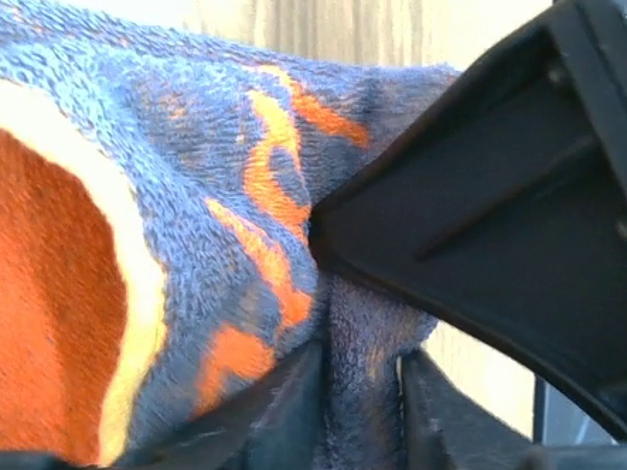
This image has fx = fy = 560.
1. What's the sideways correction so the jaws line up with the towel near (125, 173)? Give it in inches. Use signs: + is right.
-1.3
